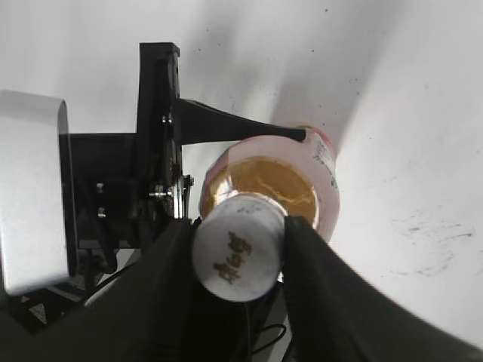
Is the bottle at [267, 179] left or right of the robot hand?
Answer:
right
How far ahead, along the approach direction, is the bottle from the gripper fingers, in centimeters?
Answer:
Still 3.4 centimeters.
Could you work out how far sideways the hand needs to shift to line up with the cap, in centimeters?
Answer:
Estimate: 0.1 centimeters to the left.
Depth of the cap from the viewer, in centimeters?
Answer:
It's roughly 10.9 centimeters from the lens.
